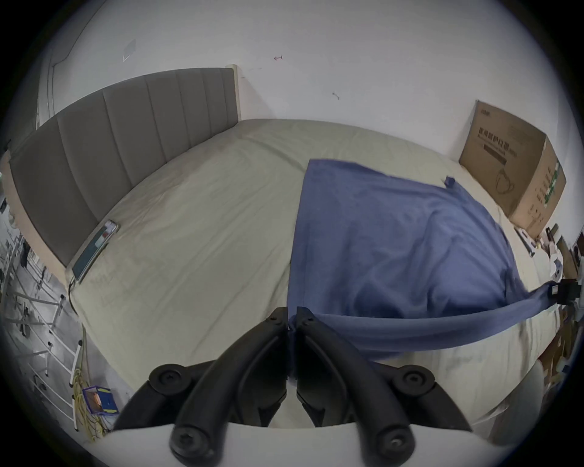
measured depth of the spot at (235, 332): 15.1 cm
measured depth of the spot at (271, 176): 36.4 cm
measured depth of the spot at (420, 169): 47.4 cm
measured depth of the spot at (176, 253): 21.8 cm
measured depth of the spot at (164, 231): 24.9 cm
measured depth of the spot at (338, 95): 74.0 cm
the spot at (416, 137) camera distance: 76.8 cm
